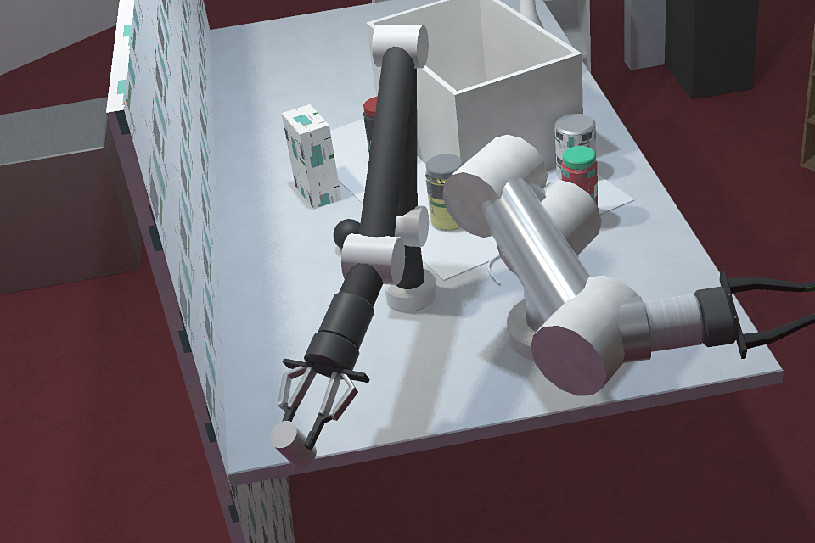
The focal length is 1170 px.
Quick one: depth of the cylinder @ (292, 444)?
Depth: 1.44m.
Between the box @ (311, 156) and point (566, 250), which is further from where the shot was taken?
My answer is the box @ (311, 156).
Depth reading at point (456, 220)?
I'd estimate 1.73m.
